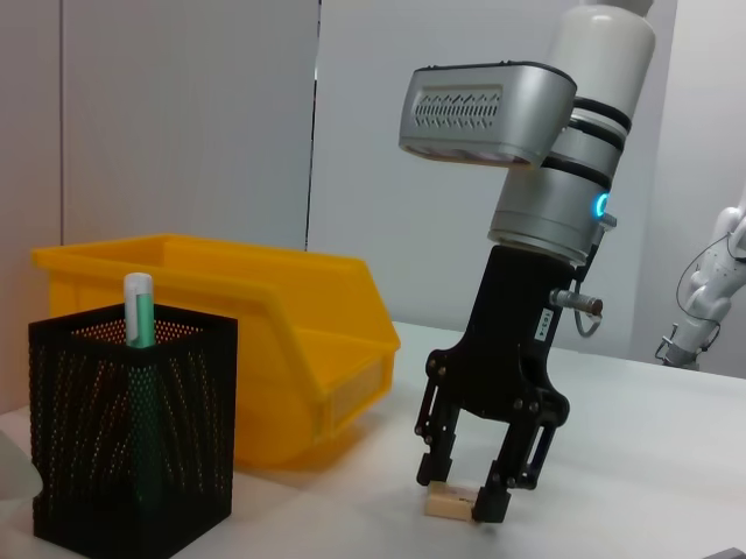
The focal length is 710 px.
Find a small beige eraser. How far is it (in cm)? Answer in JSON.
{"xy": [448, 504], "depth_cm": 40.1}
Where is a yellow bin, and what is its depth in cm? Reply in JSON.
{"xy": [280, 339], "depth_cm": 41.7}
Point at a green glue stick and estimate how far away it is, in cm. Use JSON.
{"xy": [139, 322], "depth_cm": 38.3}
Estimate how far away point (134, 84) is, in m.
0.586
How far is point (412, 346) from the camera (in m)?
0.757
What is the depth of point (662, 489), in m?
0.464
